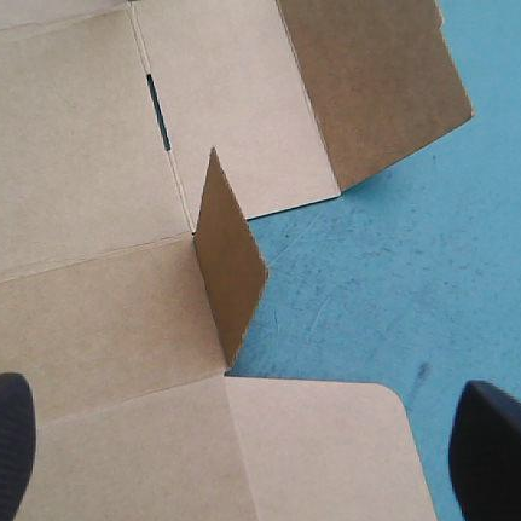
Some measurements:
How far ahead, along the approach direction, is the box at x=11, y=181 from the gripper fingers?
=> Still 285 millimeters.
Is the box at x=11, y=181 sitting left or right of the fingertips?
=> Confirmed: left.
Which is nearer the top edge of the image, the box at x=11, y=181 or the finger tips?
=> The box at x=11, y=181 is closer to the top edge than the finger tips.
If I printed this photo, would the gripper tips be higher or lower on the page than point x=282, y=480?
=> The gripper tips are higher in the photo.
